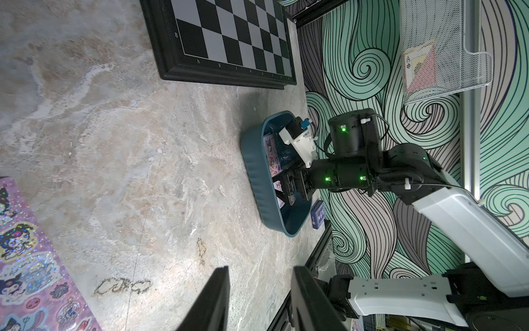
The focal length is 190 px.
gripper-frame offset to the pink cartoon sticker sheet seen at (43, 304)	19.5 cm to the left; 8.7 cm down; 3.4 cm forward
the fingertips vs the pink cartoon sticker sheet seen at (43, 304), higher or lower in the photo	higher
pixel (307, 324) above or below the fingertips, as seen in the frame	below
